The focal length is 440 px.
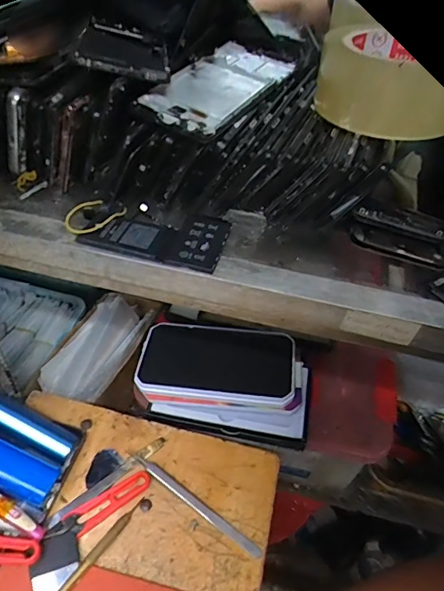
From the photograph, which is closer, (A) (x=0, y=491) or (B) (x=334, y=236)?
(B) (x=334, y=236)

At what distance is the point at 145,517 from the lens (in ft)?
1.344

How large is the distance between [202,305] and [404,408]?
1.429 ft

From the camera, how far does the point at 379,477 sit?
55.6 cm

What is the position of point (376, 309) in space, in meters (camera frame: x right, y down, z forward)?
(0.104, 0.009, 0.296)

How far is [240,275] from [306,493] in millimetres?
428

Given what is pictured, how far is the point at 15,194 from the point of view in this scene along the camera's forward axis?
36.3cm

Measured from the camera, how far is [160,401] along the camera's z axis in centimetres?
48.5

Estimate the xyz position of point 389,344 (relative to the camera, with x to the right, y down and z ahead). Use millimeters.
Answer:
(120, 35, 314)

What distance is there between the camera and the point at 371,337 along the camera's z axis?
0.313m

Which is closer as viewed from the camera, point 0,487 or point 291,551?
point 0,487

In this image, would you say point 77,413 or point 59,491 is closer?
point 59,491

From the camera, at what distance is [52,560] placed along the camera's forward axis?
1.238 ft

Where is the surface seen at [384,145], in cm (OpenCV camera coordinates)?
(11.6, -10.7, 31.3)

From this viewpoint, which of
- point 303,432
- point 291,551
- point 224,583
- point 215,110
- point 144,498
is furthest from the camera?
point 291,551

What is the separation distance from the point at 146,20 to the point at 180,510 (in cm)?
44.9

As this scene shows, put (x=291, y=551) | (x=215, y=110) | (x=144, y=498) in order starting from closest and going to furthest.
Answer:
(x=215, y=110) → (x=144, y=498) → (x=291, y=551)

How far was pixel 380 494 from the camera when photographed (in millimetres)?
609

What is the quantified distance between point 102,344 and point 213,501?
0.932 feet

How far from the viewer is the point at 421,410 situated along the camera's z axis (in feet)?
2.031

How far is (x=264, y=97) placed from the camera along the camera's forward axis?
346 mm

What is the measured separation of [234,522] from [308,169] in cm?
32.2

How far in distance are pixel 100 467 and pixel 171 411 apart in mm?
92
